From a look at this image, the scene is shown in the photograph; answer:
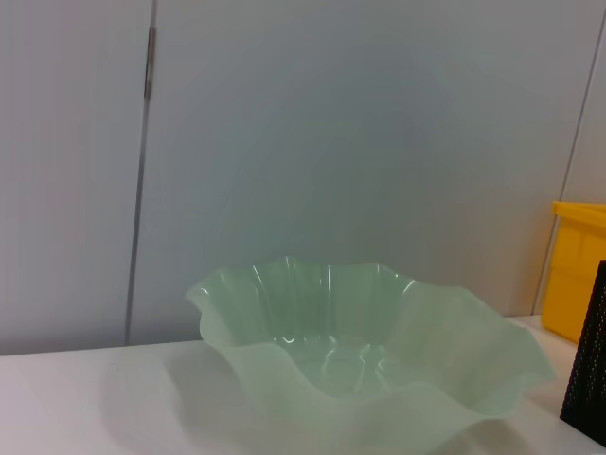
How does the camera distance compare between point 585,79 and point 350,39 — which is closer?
point 350,39

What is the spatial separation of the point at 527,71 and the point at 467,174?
106 mm

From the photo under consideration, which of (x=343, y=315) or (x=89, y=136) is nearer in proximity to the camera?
(x=89, y=136)

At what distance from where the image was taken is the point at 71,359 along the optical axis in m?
0.373

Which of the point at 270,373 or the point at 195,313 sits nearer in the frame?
the point at 270,373

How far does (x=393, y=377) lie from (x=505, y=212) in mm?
225

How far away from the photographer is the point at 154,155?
0.382m

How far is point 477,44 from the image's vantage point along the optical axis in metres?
0.478

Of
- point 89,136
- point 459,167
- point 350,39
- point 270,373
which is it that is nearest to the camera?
point 270,373

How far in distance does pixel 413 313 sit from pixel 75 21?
29.8cm

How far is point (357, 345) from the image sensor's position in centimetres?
43.1

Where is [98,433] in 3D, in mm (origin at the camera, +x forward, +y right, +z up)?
(303, -103, -106)

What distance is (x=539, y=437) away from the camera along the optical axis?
0.353 metres

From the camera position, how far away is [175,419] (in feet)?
1.064

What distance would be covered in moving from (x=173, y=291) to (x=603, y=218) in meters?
0.361

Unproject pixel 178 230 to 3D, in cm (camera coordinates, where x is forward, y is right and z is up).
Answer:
(40.2, -8.2, -0.1)

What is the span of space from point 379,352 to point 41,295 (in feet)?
0.775

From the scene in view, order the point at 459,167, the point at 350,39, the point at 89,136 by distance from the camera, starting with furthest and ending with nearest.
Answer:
1. the point at 459,167
2. the point at 350,39
3. the point at 89,136

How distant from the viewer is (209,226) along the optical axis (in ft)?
1.350

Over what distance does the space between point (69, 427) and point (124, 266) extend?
0.388 ft

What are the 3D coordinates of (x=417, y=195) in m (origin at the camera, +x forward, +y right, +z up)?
(0.489, 0.102, 0.029)

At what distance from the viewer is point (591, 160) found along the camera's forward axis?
58.3cm

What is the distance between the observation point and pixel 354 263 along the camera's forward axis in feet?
1.570
